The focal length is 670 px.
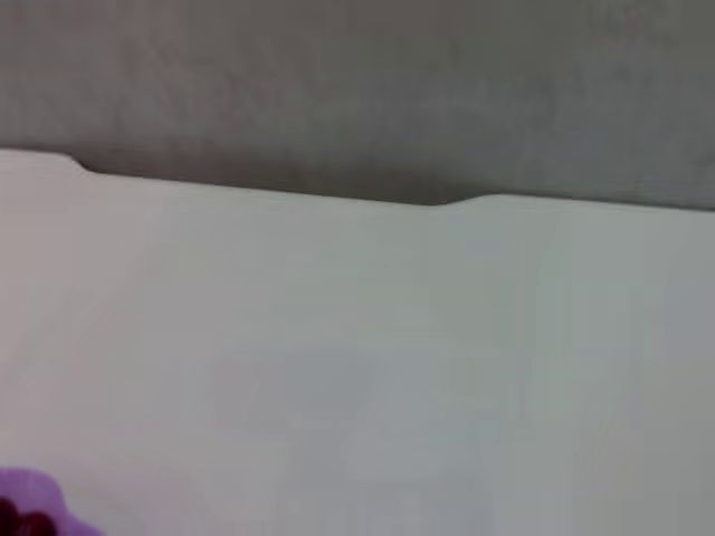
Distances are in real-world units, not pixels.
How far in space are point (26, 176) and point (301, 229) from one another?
0.957ft

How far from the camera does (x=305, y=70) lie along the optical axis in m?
0.553

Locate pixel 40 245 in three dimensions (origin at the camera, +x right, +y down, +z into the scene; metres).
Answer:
(-0.266, -0.020, 0.560)

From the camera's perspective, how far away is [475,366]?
42.3 centimetres

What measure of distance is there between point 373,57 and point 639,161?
8.52 inches

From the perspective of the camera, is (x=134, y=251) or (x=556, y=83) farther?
(x=134, y=251)

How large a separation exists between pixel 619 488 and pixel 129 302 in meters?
0.347

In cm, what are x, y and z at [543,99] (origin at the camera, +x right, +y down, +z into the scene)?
(13.2, -12.6, 50.3)

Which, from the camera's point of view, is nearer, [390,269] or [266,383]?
[266,383]

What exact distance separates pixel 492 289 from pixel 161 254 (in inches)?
10.23

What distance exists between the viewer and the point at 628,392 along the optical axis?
39.9cm

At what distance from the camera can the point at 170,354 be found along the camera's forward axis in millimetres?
452

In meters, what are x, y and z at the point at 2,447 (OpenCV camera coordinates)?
(-0.215, 0.106, 0.406)

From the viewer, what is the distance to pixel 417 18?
49.3 cm

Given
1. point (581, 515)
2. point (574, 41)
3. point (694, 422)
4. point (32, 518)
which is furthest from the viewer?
point (574, 41)

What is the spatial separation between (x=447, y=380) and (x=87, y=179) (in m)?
0.408

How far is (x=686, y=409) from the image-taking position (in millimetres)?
387

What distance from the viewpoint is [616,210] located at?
536mm

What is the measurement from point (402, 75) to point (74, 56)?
0.299 metres

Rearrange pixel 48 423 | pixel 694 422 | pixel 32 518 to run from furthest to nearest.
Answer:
pixel 48 423 > pixel 694 422 > pixel 32 518

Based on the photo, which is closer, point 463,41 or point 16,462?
point 16,462

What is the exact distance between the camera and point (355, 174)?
61.0cm

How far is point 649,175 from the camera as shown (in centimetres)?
51.8
